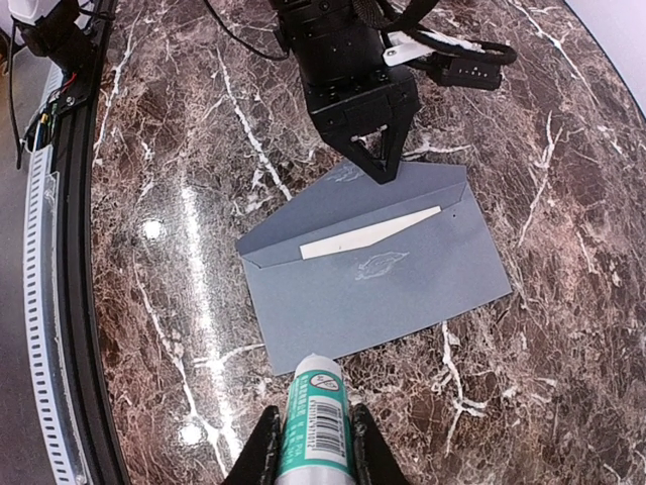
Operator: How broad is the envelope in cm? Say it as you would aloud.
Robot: Fifteen centimetres.
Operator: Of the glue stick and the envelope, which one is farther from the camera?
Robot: The envelope.
